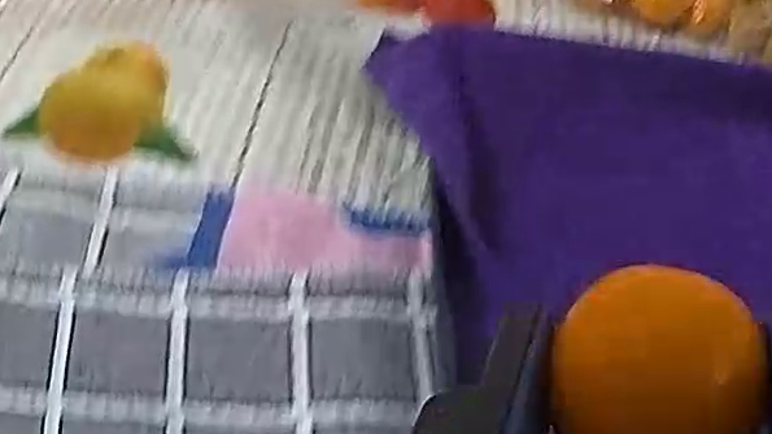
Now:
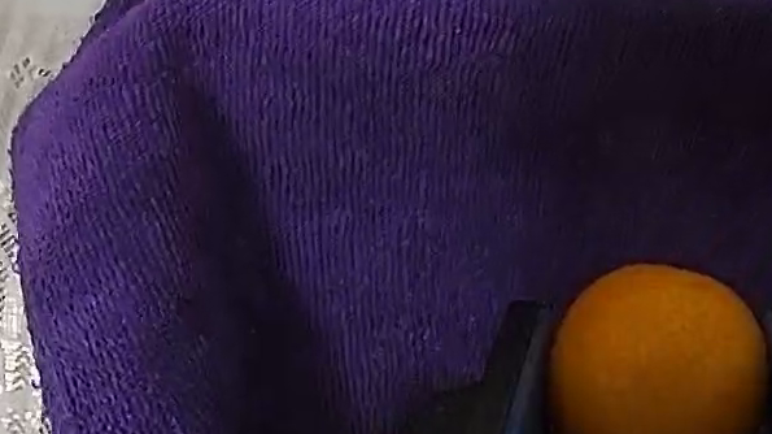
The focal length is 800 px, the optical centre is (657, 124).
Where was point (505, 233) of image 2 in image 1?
[555, 131]
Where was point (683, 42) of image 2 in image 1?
[621, 66]
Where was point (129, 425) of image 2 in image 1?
[439, 134]
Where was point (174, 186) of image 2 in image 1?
[448, 80]
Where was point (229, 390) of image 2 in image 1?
[464, 144]
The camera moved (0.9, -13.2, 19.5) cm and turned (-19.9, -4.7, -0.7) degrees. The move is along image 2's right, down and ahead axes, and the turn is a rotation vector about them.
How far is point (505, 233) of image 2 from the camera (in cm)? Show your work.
Same point in image 1: (555, 131)
Lens distortion: small
Without the rotation = (555, 131) rotated by (19.9, 4.7, 0.7) degrees = (619, -158)
Shift in y = -158 - 233 = -391 px
Pixels from centre = -158 - 124 = -282 px
Depth = (focal length * move down - pixels from centre * move ahead) / shift = (800 * (-13.2) - (-282) * 19.5) / (-391) = (-10560 - (-5499)) / (-391) = -5061 / (-391) = 12.9 cm
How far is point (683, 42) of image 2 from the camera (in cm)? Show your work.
Same point in image 1: (621, 66)
Lens distortion: small
Without the rotation = (621, 66) rotated by (19.9, 4.7, 0.7) degrees = (690, -233)
Shift in y = -233 - 42 = -275 px
Pixels from centre = -233 - 124 = -357 px
Depth = (focal length * move down - pixels from centre * move ahead) / shift = (800 * (-13.2) - (-357) * 19.5) / (-275) = (-10560 - (-6961.5)) / (-275) = -3598.5 / (-275) = 13.1 cm
